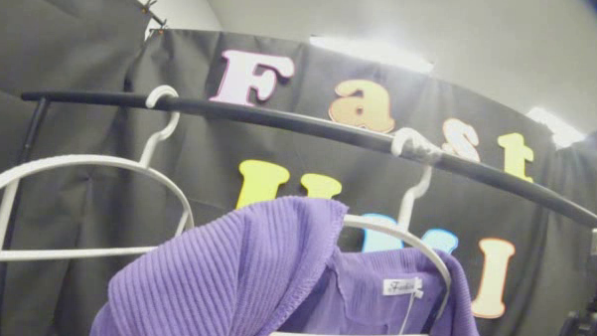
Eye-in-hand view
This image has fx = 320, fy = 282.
Is it the point at (136,21) or the point at (405,152) that's farther from the camera? point at (136,21)
Which is the more distant of the point at (329,89) and the point at (202,215)? point at (329,89)
How far away does the point at (322,53) sit from the point where this was shot? In cm, please. 131.3
Let me know the depth of the point at (266,40). In cm, please. 132.3
what depth is the point at (223,198) at
In cm, please. 104.8
How far apart, point to point, are the point at (202,215) and the point at (223,198)? In cm, please. 10.0
Determine the distance from the point at (322,53) to the point at (405,152). In cm, please. 117.6
Straight-line distance, the point at (266,40) to the point at (136,21)? In cm, please. 60.7
